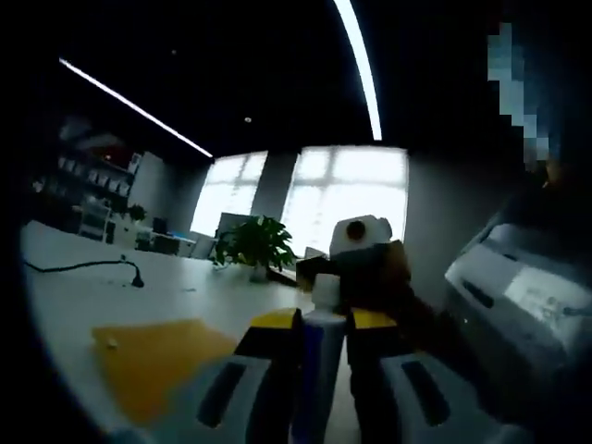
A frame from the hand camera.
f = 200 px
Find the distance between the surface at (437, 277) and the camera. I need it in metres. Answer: 2.145 m
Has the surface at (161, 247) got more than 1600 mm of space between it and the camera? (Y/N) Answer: Y
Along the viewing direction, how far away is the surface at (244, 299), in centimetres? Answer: 46.8 cm
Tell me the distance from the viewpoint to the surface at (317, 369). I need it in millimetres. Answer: 80 mm
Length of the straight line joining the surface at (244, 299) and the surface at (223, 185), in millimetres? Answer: 4024 mm
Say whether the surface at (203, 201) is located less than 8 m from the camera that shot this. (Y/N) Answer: Y
